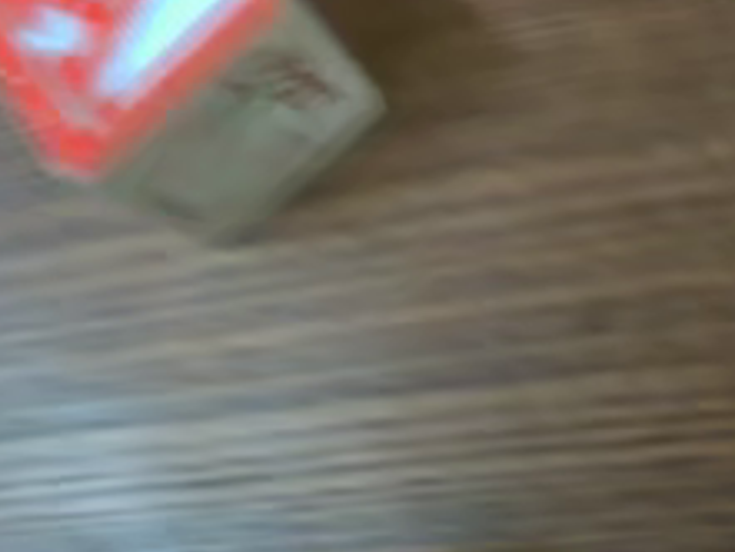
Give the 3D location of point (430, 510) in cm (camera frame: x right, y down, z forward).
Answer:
(0.8, 2.7, 12.6)

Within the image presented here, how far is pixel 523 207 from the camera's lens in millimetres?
129

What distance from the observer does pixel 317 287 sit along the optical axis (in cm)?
13.7

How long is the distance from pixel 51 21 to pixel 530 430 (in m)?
0.07

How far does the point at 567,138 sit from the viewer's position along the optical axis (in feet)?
0.42

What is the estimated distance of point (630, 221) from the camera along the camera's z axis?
0.12 m

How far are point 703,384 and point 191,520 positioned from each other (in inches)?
2.54

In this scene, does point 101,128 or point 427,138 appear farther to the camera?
point 427,138

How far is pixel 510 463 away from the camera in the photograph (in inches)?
4.87

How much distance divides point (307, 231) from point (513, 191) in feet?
0.09

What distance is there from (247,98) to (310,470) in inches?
1.78

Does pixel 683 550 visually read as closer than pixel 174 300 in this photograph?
Yes

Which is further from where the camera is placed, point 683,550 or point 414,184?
point 414,184

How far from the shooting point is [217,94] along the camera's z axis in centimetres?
11.6

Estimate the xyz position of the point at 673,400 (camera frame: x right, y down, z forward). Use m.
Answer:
(0.034, 0.014, 0.118)

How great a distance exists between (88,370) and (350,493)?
0.04 metres

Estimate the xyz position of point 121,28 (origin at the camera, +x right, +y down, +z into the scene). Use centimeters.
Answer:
(-2.5, -2.6, 11.6)

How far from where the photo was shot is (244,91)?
0.12 m

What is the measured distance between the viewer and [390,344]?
0.433ft

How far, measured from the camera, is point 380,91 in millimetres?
139
